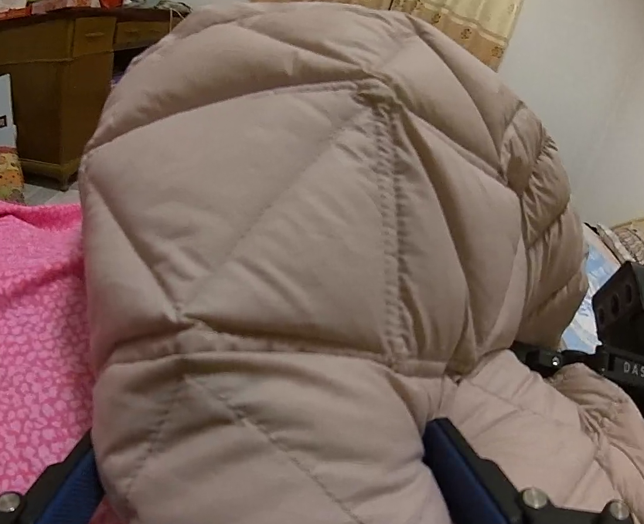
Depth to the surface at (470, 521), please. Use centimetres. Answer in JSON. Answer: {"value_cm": 6.7}
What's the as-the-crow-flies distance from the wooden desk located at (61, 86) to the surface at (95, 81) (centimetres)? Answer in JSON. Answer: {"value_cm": 17.7}
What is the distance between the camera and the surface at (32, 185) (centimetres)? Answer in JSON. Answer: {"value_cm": 109.1}
